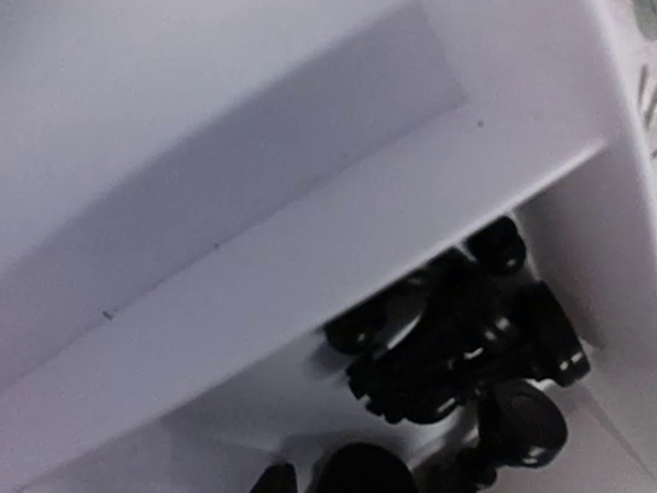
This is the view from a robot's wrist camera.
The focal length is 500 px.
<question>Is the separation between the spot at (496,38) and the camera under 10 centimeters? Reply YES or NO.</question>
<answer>YES</answer>
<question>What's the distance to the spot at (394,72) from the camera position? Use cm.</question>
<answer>Around 6.8 centimeters</answer>
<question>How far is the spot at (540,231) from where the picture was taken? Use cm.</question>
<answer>Around 7.2 centimeters</answer>
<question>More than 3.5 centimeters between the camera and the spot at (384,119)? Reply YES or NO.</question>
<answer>YES</answer>
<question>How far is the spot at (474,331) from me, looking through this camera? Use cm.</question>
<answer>Around 7.2 centimeters</answer>
